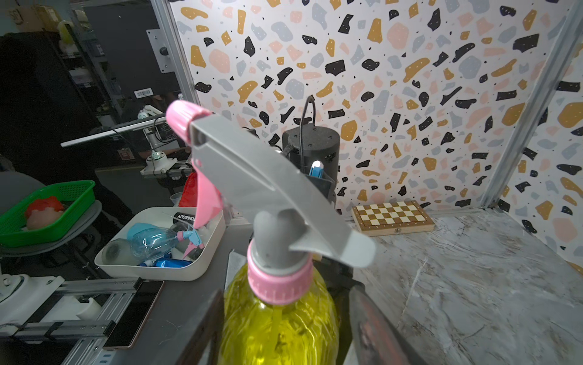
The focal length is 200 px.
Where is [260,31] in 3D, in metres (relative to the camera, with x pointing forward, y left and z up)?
(0.556, 0.073, 0.380)

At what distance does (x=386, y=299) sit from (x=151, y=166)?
1.298 meters

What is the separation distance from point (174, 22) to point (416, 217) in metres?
0.911

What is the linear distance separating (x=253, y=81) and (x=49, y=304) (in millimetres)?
867

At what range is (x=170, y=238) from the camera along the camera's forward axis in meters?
0.648

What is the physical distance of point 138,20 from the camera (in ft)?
1.987

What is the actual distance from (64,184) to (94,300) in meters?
0.857

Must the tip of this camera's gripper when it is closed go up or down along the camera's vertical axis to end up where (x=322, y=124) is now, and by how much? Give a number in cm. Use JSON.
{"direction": "up", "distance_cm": 22.5}

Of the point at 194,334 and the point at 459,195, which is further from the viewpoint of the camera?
the point at 459,195

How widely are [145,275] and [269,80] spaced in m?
0.662

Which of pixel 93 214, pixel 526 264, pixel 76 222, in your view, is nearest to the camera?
pixel 526 264

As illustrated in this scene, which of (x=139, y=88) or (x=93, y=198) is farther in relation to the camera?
(x=93, y=198)

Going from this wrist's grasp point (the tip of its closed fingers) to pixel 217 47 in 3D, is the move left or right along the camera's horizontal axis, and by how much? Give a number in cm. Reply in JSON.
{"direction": "left", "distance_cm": 19.6}

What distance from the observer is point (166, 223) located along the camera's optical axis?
79.1cm

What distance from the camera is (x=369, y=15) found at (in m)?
0.536

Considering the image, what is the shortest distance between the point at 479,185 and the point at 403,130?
1.262 feet

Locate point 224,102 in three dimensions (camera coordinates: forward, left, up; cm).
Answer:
(64.2, 19.6, 23.0)

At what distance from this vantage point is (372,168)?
2.444 ft

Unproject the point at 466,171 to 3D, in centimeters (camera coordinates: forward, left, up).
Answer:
(73.5, -64.5, 3.3)

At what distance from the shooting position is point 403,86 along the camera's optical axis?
614 millimetres

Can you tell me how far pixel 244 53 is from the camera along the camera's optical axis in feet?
1.904

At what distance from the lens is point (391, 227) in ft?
2.242

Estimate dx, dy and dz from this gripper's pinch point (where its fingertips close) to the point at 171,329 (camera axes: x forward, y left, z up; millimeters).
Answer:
(425, 295, -301)

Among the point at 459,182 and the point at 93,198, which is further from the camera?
the point at 93,198

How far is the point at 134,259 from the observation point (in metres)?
0.645

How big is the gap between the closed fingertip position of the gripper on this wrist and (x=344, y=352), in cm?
10.5

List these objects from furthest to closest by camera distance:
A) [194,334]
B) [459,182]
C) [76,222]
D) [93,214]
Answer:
[93,214], [76,222], [459,182], [194,334]
